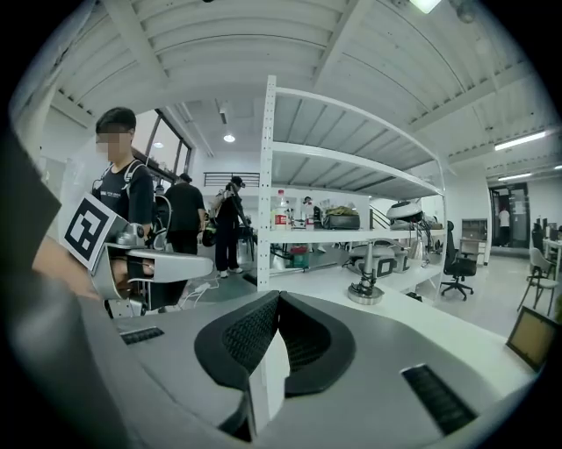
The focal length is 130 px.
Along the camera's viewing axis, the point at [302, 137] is 1.0 m out.
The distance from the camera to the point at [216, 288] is 1.4 m.
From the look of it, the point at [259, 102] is 3.2 m from the camera.
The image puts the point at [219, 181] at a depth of 5.8 m.
